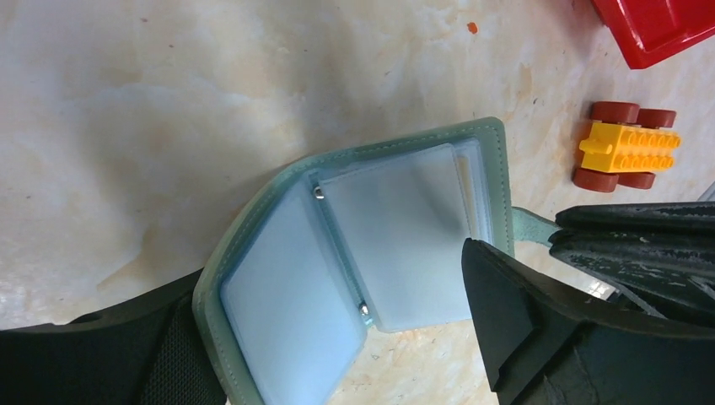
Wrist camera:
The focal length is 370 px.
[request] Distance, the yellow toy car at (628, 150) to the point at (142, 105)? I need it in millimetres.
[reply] 288 mm.
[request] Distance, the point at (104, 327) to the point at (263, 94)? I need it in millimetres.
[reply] 96 mm.
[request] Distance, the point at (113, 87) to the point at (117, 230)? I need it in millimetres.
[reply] 48 mm.
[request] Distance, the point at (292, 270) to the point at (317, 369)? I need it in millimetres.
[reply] 49 mm.
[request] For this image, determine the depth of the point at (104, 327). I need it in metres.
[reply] 0.066 m.
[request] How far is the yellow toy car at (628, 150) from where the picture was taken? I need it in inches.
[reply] 9.8 in.
